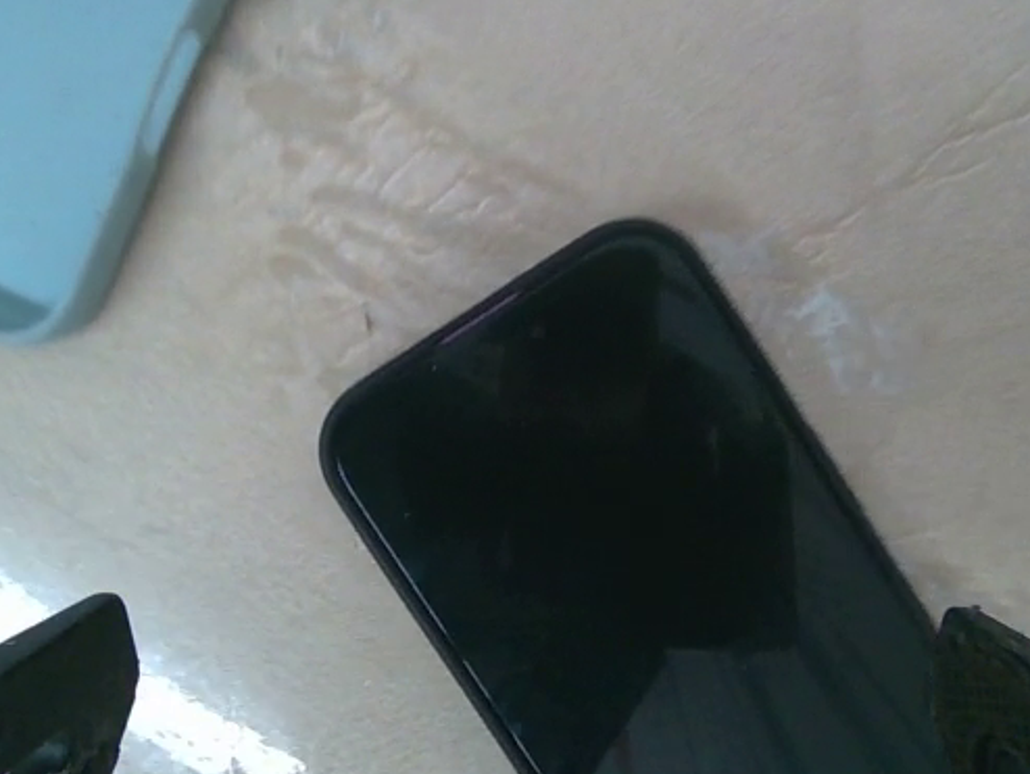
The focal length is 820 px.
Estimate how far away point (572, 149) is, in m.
0.147
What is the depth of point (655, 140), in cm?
14.6
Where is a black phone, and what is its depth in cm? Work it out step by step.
Location: (593, 476)
Endpoints: (495, 737), (855, 502)
Span in pixels = sqrt((855 - 495)^2 + (737 - 502)^2) = 430 px
Actual span: about 7.4 cm
Distance = focal length * actual span / span in pixels = 820 * 7.4 / 430 = 14.1 cm
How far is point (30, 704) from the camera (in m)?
0.076
